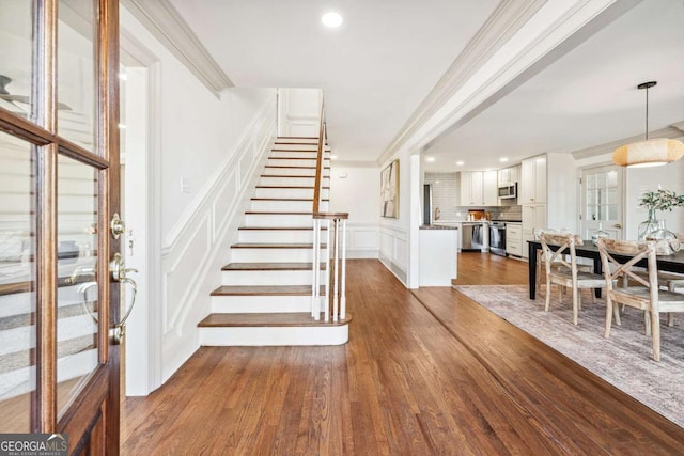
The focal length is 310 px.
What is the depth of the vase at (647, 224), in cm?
299.0
